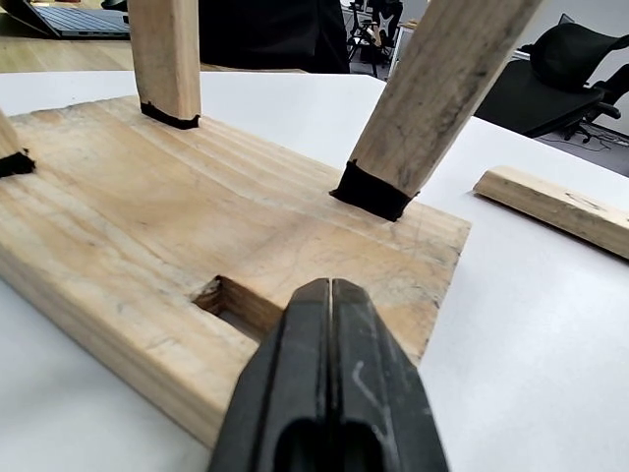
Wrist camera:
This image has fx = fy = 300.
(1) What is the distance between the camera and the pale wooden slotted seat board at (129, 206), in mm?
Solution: ~118 mm.
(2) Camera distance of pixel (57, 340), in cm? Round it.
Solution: ~10 cm.
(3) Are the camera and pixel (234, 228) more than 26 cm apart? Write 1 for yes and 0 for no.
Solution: 0
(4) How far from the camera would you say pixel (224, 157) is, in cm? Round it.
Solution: ~17 cm.
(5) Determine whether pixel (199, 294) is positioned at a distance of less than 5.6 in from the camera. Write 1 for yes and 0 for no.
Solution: 1
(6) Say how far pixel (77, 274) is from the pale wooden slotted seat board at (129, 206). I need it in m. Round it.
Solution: ~0.04 m.
